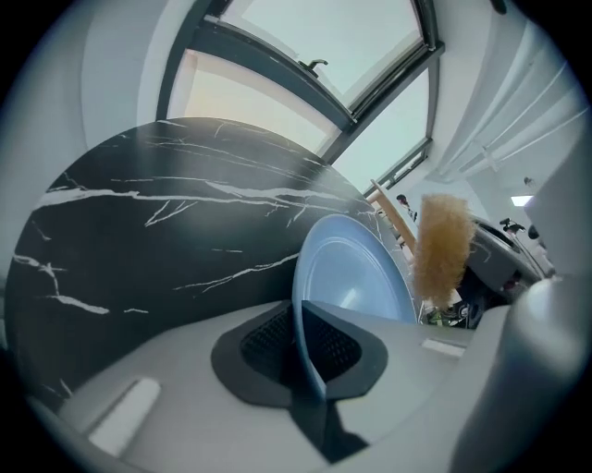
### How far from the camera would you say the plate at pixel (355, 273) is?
Around 17.7cm.

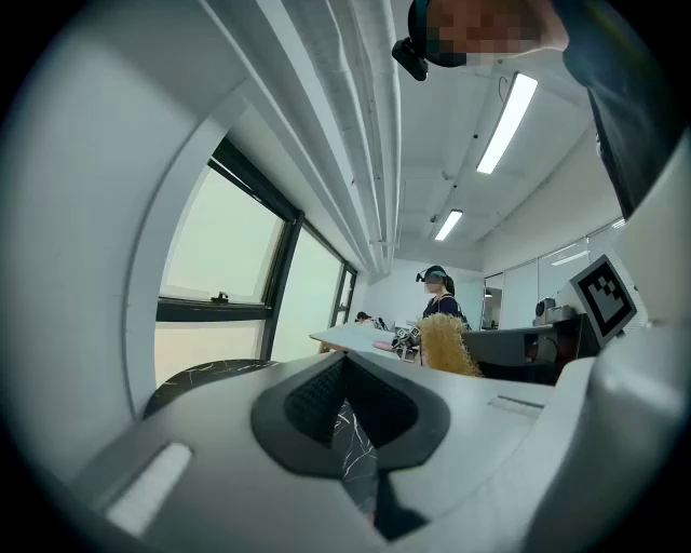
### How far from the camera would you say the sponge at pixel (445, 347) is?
Around 13.8cm.

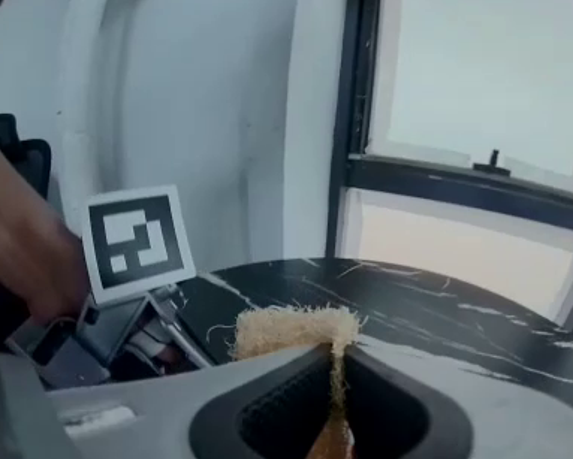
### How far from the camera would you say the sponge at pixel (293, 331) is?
Around 10.9cm.

